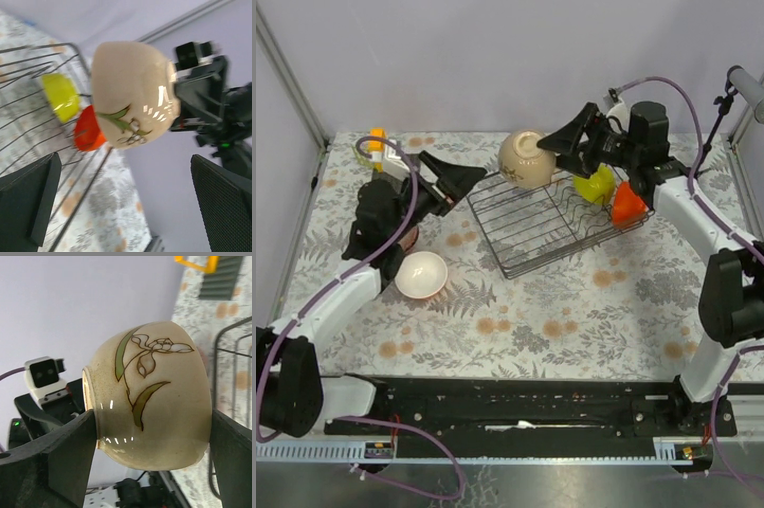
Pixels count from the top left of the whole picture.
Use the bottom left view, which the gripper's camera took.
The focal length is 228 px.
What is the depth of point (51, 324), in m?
0.682
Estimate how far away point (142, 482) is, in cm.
80.4
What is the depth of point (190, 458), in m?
0.135
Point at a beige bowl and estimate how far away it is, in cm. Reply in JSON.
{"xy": [153, 395], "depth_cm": 12.5}
